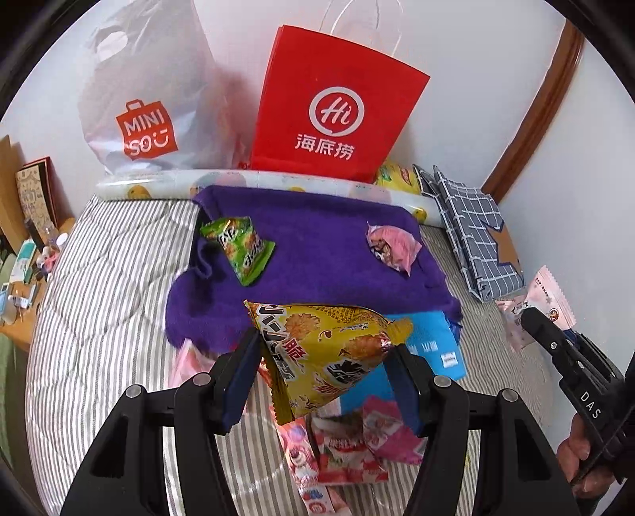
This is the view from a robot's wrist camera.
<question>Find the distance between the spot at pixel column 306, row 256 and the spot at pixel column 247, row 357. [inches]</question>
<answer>~9.5 inches</answer>
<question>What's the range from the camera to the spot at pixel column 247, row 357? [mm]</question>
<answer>~86 millimeters</answer>
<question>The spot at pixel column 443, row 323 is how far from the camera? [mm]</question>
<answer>~250 millimeters</answer>
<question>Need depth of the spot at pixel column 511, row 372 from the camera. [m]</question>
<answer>~0.308 meters</answer>
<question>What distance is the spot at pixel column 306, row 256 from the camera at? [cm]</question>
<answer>~32.3 centimeters</answer>
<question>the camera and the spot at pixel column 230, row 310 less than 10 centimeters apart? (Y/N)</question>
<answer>N</answer>
